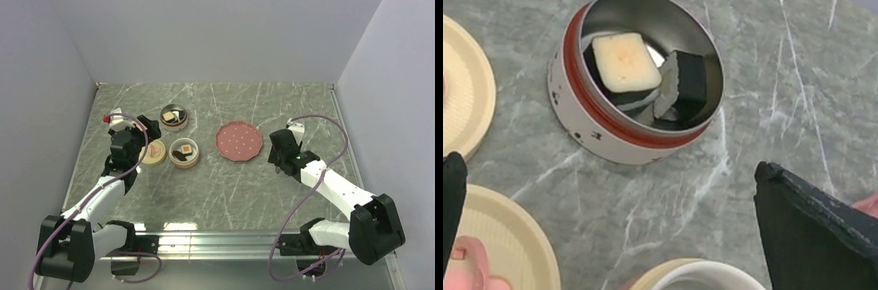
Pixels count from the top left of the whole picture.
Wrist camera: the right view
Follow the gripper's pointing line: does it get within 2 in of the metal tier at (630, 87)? no
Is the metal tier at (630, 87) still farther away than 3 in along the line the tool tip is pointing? yes
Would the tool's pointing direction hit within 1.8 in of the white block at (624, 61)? no
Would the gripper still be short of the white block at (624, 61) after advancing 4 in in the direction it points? yes
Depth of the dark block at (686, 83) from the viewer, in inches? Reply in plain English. That's 14 in.
